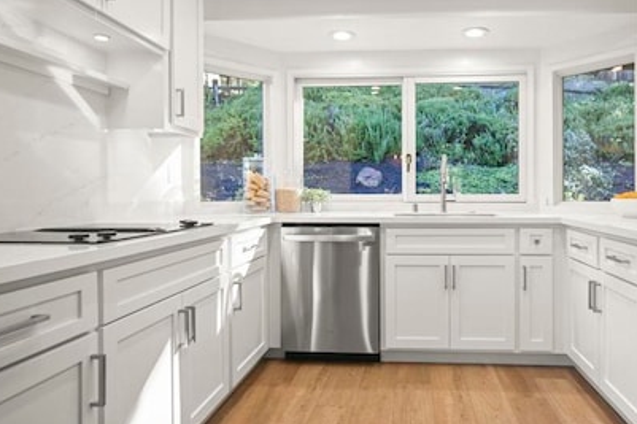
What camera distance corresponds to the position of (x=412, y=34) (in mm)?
3475

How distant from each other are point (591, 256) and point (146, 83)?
2.36 meters

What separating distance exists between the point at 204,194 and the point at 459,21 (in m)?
2.09

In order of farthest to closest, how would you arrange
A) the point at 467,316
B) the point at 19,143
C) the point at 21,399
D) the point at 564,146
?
the point at 564,146, the point at 467,316, the point at 19,143, the point at 21,399

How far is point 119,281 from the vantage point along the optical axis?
1.63 m

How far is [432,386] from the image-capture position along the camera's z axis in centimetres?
277

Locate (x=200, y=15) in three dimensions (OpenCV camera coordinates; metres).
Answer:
(-0.64, -1.10, 2.94)

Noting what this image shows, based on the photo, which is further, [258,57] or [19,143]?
[258,57]

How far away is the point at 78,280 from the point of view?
1446 mm

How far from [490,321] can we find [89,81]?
249 centimetres

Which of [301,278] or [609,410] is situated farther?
[301,278]

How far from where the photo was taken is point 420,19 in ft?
10.3

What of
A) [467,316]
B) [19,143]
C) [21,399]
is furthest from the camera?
[467,316]

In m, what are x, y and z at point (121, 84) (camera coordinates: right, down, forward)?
(-0.90, -0.60, 2.52)

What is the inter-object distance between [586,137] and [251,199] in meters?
2.46

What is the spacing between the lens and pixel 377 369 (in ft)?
10.2

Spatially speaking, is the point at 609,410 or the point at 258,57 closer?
the point at 609,410

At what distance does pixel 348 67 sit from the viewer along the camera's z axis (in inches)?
158

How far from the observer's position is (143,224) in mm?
2493

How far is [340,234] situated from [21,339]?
2132 millimetres

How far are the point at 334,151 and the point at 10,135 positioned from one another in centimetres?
242

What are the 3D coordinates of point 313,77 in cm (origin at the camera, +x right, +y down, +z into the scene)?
(-2, -107, 407)

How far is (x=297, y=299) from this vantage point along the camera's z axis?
3.30 m
